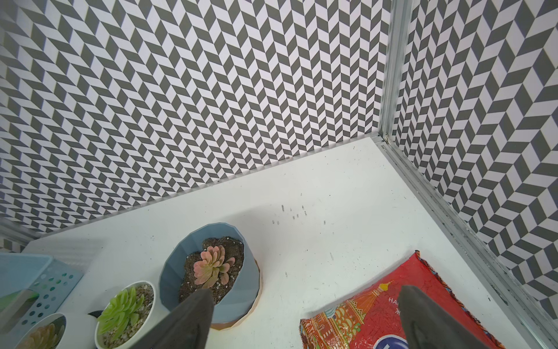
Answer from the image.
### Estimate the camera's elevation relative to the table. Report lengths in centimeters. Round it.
approximately 39 cm

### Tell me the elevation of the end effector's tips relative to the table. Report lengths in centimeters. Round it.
approximately 28 cm

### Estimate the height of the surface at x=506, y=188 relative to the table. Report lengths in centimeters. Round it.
approximately 9 cm

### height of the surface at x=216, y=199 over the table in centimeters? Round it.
approximately 0 cm

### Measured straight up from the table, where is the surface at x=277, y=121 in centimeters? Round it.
approximately 11 cm

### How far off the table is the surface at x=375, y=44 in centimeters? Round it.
approximately 22 cm

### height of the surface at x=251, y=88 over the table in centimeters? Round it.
approximately 21 cm

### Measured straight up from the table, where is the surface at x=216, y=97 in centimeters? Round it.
approximately 21 cm

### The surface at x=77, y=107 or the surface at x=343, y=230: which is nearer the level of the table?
the surface at x=343, y=230

